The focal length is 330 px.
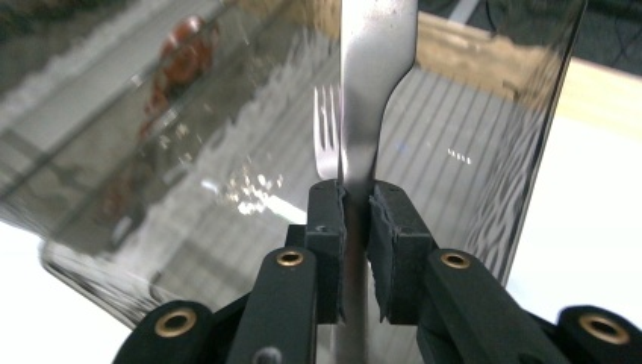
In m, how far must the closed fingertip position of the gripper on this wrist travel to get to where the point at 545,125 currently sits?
0.101

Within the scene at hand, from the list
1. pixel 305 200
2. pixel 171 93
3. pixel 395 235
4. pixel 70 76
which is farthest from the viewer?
pixel 70 76

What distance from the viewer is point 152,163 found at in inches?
7.68

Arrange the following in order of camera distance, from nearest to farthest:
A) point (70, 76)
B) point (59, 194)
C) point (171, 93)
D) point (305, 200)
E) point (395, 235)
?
point (395, 235) < point (59, 194) < point (171, 93) < point (305, 200) < point (70, 76)

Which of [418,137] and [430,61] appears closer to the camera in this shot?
[418,137]

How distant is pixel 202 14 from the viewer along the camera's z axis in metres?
0.311

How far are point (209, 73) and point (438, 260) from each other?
0.183m

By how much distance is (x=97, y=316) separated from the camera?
181 mm

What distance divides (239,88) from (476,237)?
0.181 metres

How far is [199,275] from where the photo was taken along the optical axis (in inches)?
7.54

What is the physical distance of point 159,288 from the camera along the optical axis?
0.187 metres

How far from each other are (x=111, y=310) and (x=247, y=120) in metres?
0.159

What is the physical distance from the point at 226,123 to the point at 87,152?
98mm

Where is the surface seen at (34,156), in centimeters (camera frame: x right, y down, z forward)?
(-20.8, -1.9, 23.7)

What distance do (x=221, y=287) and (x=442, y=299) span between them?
0.153m

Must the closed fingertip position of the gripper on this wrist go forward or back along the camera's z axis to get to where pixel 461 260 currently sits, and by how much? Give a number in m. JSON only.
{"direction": "back", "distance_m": 0.041}

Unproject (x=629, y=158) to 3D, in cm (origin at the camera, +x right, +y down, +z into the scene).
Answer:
(20.8, -1.7, 21.9)

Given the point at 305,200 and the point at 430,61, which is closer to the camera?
the point at 305,200

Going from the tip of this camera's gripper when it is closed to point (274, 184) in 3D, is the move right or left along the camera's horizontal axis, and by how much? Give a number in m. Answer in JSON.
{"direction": "left", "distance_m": 0.039}

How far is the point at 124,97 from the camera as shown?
0.523ft

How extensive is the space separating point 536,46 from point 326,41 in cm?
15.6

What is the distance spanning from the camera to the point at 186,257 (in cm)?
19.7

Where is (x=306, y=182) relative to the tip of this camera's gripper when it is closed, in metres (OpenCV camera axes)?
(-0.018, -0.008, 0.106)

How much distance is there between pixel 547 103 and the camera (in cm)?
15.4

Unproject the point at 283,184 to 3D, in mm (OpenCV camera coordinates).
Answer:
(-24, 1, 218)

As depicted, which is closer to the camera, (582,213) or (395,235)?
(395,235)

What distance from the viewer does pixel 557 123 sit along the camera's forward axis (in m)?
0.234
